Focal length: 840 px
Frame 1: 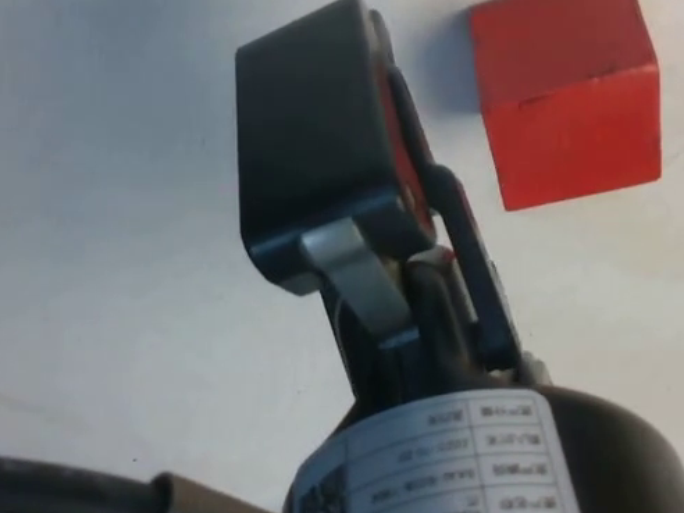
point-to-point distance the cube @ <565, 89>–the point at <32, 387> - 354 millimetres.
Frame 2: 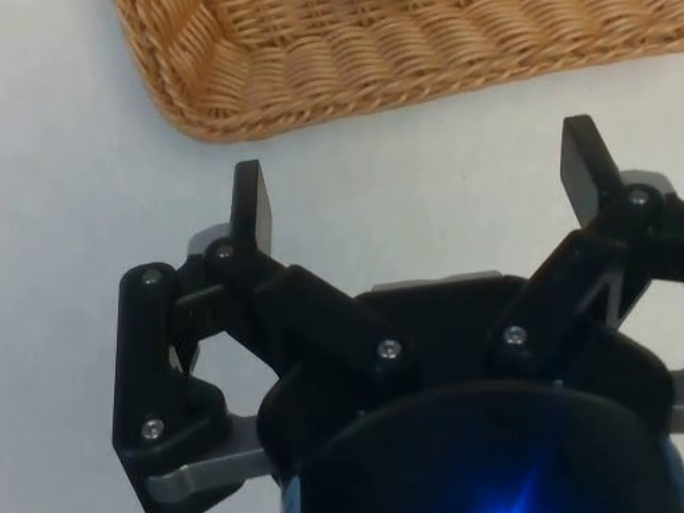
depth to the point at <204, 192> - 495 millimetres.
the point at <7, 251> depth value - 514 millimetres.
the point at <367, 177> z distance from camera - 491 millimetres.
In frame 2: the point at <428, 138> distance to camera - 480 millimetres.
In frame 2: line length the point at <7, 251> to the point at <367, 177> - 225 millimetres.
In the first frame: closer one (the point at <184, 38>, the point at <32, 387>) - The point at <184, 38>.
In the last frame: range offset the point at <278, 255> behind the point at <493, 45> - 107 millimetres.
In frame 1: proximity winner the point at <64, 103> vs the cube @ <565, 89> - The cube @ <565, 89>.
